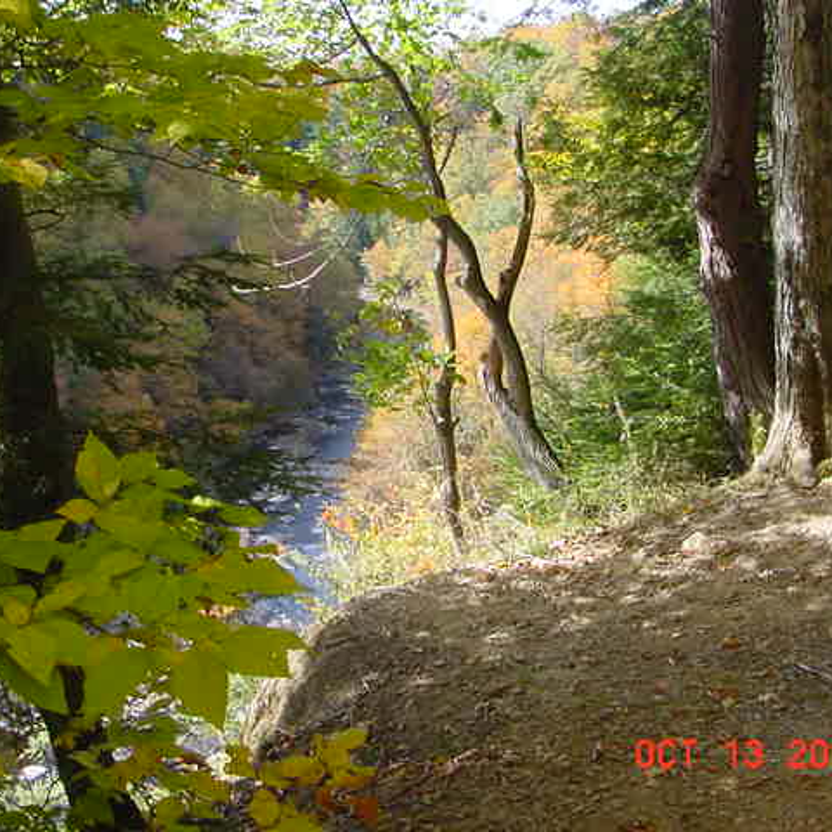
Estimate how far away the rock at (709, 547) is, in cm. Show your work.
Endpoints: (681, 542), (729, 552)
Physical size ≈ 26.5 cm
Size in pixels = √((729 - 681)² + (552 - 542)²) = 49 px
Focal length ≈ 800 px
Distance from the camera = focal length · physical size / size in pixels = 800 · 26.5 / 49 = 432.7 cm
